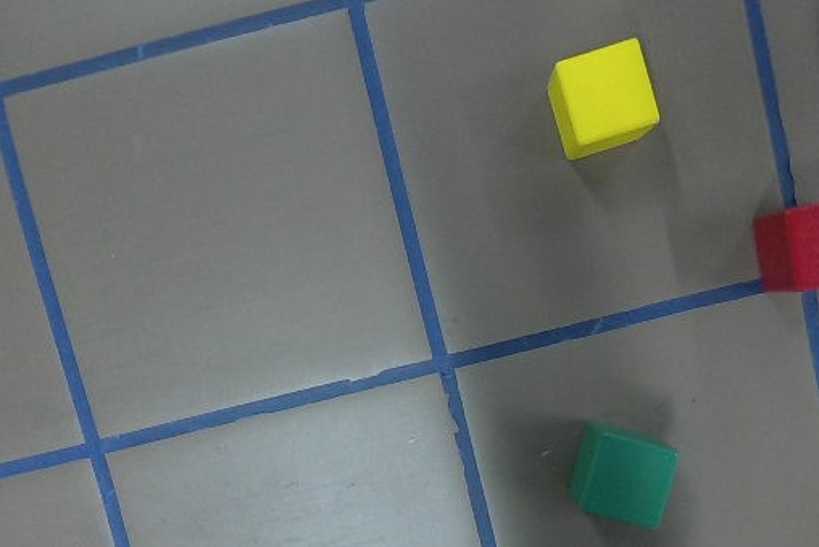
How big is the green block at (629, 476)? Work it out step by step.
Physical size ≈ 5.8 cm
Opposite edges: (576, 463), (669, 487)
Size in the image = √((669 − 576)² + (487 − 463)²) = 96 px
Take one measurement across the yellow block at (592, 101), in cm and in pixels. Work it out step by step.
Physical size ≈ 5.7 cm
Opposite edges: (554, 113), (650, 84)
Size in the image = √((650 − 554)² + (113 − 84)²) = 100 px
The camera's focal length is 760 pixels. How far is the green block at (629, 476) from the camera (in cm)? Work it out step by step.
Distance = focal length × physical size / size in the image = 760 × 5.8 / 96 = 45.9 cm
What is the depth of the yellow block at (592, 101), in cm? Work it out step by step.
Distance = focal length × physical size / size in the image = 760 × 5.7 / 100 = 43.3 cm
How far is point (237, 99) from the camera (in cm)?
47.0
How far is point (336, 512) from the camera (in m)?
0.506
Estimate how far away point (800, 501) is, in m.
0.504
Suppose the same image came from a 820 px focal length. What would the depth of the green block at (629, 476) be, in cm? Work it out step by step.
Distance = focal length × physical size / size in the image = 820 × 5.8 / 96 = 49.5 cm
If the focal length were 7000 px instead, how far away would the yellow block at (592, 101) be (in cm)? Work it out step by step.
Distance = focal length × physical size / size in the image = 7000 × 5.7 / 100 = 399.0 cm
